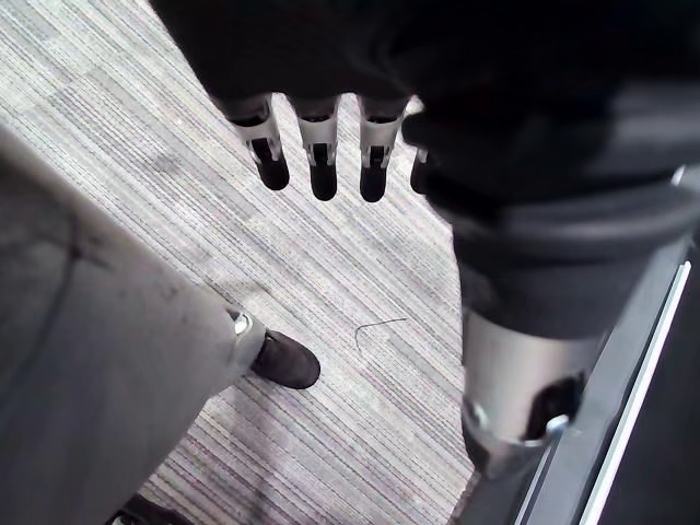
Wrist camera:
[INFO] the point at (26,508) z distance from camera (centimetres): 11.8
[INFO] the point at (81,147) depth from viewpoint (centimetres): 50.3
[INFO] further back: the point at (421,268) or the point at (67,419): point at (421,268)
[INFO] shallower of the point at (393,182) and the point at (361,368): point at (361,368)
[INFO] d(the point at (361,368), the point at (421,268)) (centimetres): 22.0
